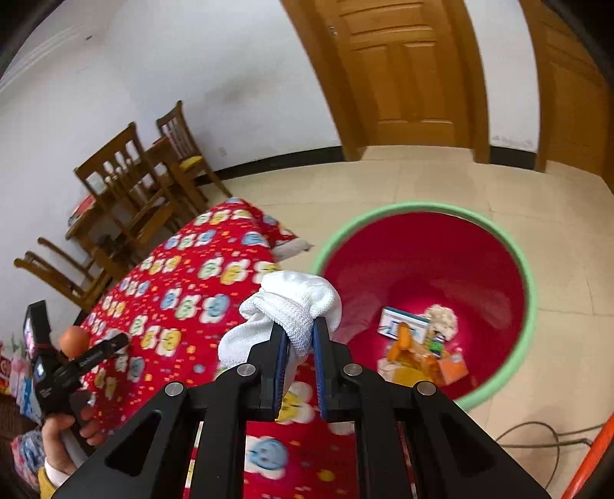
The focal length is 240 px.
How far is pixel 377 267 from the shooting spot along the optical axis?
32.2 cm

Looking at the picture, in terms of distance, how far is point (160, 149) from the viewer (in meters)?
1.12

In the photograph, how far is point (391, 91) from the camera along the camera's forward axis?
3.799 feet

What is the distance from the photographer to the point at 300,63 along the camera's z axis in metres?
1.05

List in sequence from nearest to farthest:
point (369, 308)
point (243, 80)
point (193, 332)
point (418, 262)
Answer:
1. point (193, 332)
2. point (418, 262)
3. point (369, 308)
4. point (243, 80)

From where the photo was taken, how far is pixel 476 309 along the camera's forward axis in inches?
11.11

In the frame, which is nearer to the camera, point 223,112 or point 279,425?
point 279,425

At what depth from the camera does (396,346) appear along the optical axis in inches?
13.69

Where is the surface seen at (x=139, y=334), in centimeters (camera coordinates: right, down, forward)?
(-22.5, 9.9, 26.2)

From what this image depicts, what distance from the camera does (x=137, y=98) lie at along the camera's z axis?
1.59m

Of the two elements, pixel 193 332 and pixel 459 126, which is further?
pixel 459 126

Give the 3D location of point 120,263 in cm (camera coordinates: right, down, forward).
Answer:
(-105.8, 0.5, 109.5)

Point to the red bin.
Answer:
[530, 292]

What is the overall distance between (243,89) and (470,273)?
1.76 m

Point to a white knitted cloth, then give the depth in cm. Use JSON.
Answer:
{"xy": [288, 307], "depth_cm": 11.6}

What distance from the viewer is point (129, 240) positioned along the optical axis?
1.01m

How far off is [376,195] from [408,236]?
3.196 ft

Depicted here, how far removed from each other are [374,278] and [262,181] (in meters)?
1.66

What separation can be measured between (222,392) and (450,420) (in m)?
0.07
